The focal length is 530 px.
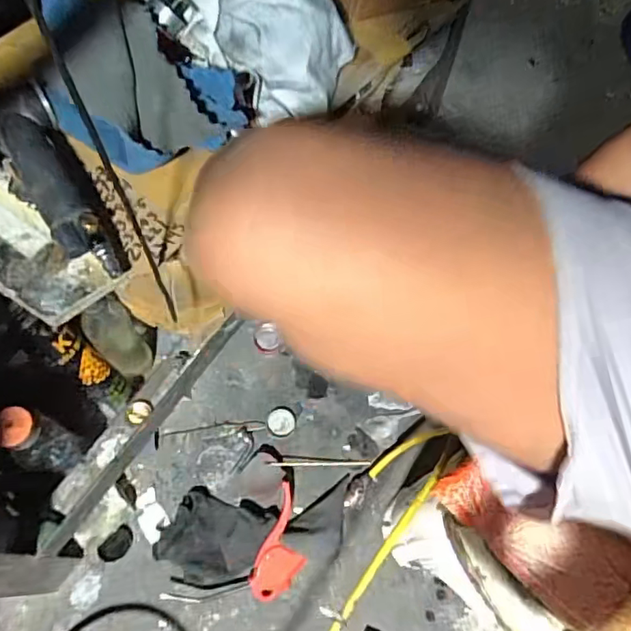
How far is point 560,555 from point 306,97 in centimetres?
45.1

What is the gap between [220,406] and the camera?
728 mm

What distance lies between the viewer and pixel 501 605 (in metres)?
0.46

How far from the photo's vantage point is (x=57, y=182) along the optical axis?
420mm

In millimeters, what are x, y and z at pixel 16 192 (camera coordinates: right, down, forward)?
(-251, -103, 444)

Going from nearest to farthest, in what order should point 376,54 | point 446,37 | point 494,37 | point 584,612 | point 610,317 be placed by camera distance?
point 610,317, point 584,612, point 376,54, point 446,37, point 494,37

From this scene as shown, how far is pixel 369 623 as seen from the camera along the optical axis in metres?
0.62

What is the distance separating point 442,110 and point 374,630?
0.83 meters

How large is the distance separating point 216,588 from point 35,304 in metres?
0.41

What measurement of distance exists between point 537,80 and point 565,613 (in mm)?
912

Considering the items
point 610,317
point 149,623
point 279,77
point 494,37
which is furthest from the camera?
point 494,37

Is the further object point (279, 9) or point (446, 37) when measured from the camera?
point (446, 37)

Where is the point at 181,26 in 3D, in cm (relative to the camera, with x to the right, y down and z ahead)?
(-11.8, -25.4, 46.5)

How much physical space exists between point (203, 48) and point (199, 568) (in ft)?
1.83

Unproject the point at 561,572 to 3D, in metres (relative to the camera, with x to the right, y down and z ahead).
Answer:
(0.192, 0.201, 0.414)

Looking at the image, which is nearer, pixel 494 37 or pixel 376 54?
pixel 376 54

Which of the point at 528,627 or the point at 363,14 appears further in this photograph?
the point at 363,14

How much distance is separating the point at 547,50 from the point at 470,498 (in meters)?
0.92

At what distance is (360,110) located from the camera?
578mm

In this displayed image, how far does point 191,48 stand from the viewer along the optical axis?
46.6cm

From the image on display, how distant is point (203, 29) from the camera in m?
0.47

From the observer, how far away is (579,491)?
1.120 ft

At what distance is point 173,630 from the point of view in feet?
2.03
